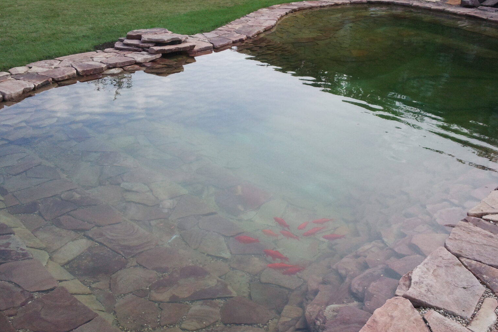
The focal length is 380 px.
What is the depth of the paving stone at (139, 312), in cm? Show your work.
Edges: (114, 310), (158, 311)
True span ≈ 29.8 cm
Span in the image = √((158 − 114)² + (311 − 310)²) = 44 px
Distance from the camera = focal length × true span ÷ span in the image = 380 × 29.8 ÷ 44 = 257.4 cm
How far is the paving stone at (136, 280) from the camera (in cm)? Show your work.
Edges: (110, 285), (156, 272)
True span ≈ 35.8 cm
Span in the image = √((156 − 110)² + (285 − 272)²) = 48 px
Distance from the camera = focal length × true span ÷ span in the image = 380 × 35.8 ÷ 48 = 283.4 cm
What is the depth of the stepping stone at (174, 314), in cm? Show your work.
Edges: (159, 306), (189, 306)
True span ≈ 20.6 cm
Span in the image = 189 − 159 = 30 px
Distance from the camera = focal length × true span ÷ span in the image = 380 × 20.6 ÷ 30 = 260.9 cm
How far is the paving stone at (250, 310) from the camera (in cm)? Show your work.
Edges: (220, 312), (274, 313)
True span ≈ 38.0 cm
Span in the image = √((274 − 220)² + (313 − 312)²) = 54 px
Distance from the camera = focal length × true span ÷ span in the image = 380 × 38.0 ÷ 54 = 267.4 cm
